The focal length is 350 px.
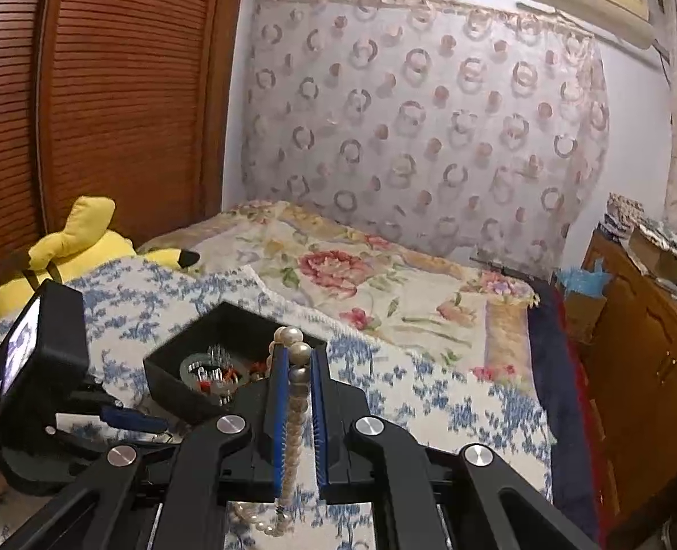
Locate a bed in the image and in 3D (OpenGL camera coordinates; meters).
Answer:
(359, 273), at (0.073, 0.005, -1.240)

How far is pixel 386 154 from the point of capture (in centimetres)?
202.3

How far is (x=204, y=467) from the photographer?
0.205ft

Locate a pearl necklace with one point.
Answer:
[293, 433]

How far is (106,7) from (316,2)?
1545 millimetres

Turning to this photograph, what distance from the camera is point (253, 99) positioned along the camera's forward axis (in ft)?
6.926

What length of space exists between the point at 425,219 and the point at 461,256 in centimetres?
32.5

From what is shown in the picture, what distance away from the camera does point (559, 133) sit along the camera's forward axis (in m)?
1.608

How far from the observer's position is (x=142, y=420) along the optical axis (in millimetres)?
236

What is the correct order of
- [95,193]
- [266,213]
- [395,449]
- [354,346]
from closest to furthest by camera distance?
[395,449] < [354,346] < [95,193] < [266,213]

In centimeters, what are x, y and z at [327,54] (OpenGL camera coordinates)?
(-3.6, 135.1, -185.7)

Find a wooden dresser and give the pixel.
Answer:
(672, 370)

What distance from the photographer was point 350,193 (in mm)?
2190

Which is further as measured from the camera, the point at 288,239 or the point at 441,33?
the point at 441,33

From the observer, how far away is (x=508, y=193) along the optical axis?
186.8 centimetres

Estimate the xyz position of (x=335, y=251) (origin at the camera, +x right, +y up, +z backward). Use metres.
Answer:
(-0.011, 0.092, -1.368)

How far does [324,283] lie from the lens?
1.129m

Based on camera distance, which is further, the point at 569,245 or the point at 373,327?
the point at 569,245

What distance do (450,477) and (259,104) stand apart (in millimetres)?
2428

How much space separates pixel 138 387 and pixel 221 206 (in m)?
2.336

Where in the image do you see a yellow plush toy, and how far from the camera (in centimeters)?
[73,250], 60.3 centimeters
